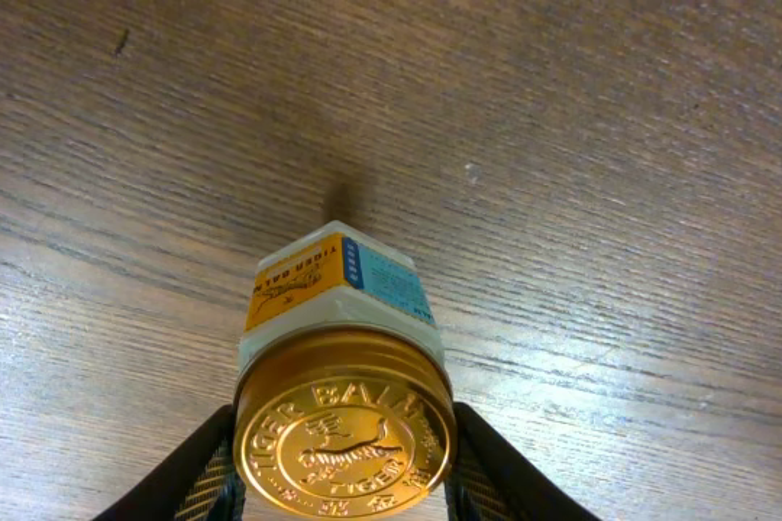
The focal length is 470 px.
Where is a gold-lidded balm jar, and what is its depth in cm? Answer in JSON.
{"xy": [345, 431], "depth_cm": 8.1}
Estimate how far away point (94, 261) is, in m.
0.14
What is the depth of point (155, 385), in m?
0.16
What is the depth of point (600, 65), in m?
0.12
